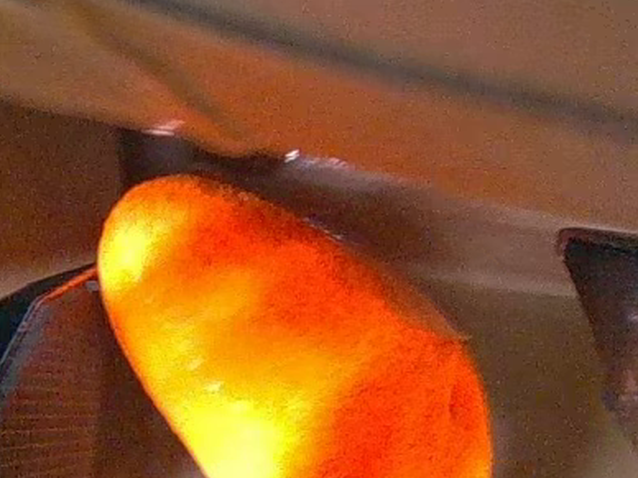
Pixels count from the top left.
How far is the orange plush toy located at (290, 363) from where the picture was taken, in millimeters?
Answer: About 86 millimeters.
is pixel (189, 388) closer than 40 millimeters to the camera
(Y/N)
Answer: N
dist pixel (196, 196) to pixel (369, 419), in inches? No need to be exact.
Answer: Roughly 2 inches.
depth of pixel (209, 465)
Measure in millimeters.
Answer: Close to 89 millimeters.
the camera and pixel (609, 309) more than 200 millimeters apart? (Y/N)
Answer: N
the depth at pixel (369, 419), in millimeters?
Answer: 85 millimeters from the camera.
